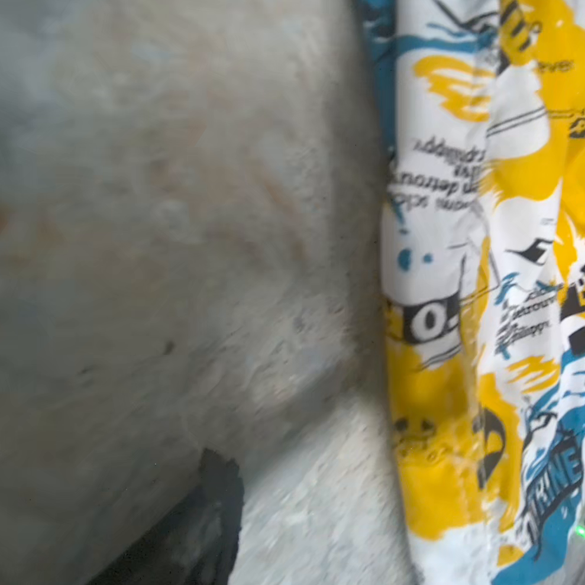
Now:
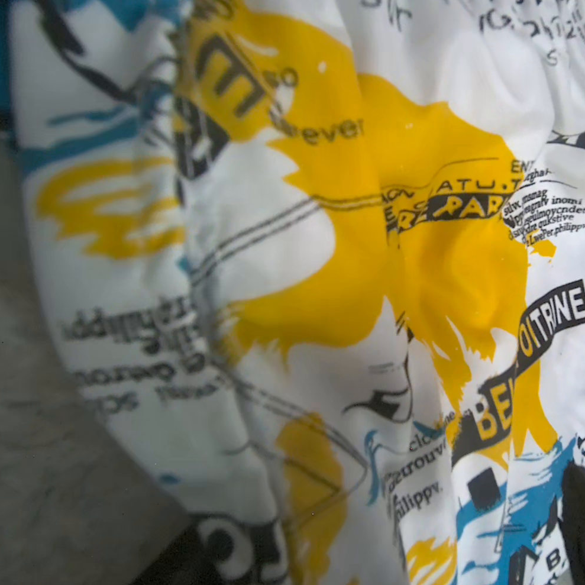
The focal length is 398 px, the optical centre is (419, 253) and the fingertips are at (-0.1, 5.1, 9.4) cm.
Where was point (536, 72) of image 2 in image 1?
out of view
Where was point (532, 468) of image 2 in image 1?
out of view
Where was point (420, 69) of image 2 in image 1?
out of view
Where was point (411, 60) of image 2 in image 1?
out of view
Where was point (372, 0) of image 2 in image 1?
out of view
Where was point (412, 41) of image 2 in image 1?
out of view
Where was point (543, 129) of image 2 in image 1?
out of view
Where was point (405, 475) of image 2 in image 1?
[524, 313]
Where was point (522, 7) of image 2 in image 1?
out of view
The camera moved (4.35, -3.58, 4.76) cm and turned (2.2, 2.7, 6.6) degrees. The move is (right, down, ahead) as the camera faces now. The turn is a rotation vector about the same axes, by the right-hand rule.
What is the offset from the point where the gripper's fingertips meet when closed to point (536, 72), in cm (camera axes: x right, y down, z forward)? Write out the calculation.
Same point in image 1: out of view, so can't triangulate
Depth: about 10.8 cm
Right of the camera: about 3.2 cm
Down from the camera: about -4.6 cm
Offset = (right, down, depth) - fingertips = (3.2, -4.6, 10.8) - (-0.1, 5.1, 9.4) = (3.3, -9.7, 1.4) cm
Between the fingers? no
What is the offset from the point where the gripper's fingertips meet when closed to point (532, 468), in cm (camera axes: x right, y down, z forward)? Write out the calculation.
Same point in image 1: out of view, so can't triangulate
Depth: about 15.5 cm
Right of the camera: about 4.4 cm
Down from the camera: about 7.8 cm
Offset = (right, down, depth) - fingertips = (4.4, 7.8, 15.5) - (-0.1, 5.1, 9.4) = (4.5, 2.7, 6.1) cm
Between the fingers? no
